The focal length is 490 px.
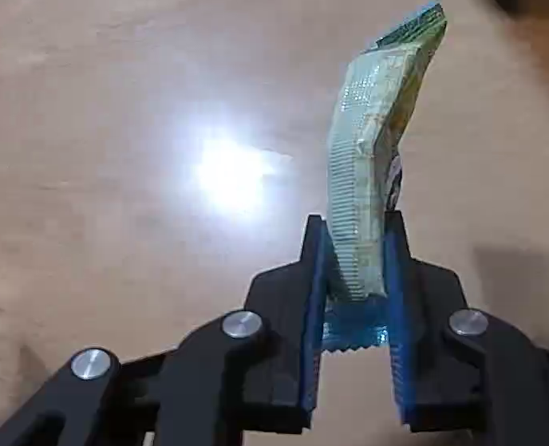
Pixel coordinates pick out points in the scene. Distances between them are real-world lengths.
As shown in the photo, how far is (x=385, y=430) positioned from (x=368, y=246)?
94mm

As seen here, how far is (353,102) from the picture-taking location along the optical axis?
11.1cm

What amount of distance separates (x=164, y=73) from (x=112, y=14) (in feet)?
0.291

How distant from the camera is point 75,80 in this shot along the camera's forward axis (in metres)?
0.288

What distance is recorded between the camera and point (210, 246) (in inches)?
8.37

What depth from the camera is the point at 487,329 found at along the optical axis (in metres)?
0.076

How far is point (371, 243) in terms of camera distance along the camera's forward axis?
10.3cm

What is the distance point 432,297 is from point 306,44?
0.194m

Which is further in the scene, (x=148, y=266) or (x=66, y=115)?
(x=66, y=115)

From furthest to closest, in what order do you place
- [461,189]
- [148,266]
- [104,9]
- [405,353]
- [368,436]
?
1. [104,9]
2. [148,266]
3. [461,189]
4. [368,436]
5. [405,353]

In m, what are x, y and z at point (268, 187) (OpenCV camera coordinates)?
(-0.003, -0.016, 0.217)

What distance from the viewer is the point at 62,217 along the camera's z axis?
0.796ft

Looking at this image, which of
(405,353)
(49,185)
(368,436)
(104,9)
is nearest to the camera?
(405,353)

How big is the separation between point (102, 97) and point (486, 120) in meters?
0.213

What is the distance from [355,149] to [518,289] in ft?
0.345

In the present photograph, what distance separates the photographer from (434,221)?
189 millimetres

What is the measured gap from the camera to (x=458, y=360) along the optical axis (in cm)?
7.5

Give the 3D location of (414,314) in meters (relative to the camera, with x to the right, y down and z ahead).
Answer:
(0.024, 0.017, 0.082)

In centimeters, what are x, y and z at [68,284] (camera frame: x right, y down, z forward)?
(-10.1, 3.4, 22.5)

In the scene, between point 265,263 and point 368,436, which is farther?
point 265,263

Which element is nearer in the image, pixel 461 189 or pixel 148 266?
pixel 461 189

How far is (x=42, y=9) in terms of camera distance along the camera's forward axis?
34.4cm

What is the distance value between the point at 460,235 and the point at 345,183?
0.319ft
